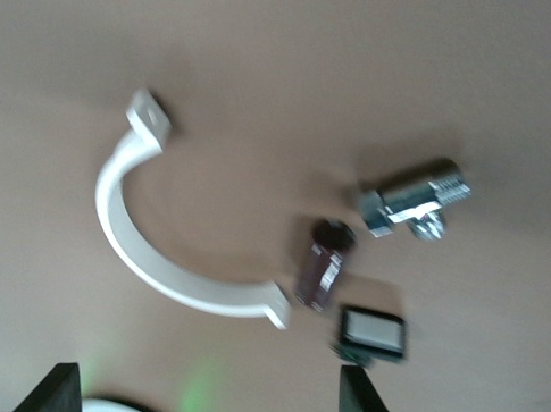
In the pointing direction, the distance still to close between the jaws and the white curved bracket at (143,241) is 18.2 centimeters.
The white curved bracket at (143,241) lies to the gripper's left.
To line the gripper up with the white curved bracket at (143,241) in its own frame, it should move 6.3 centimeters left and 3.2 centimeters up.
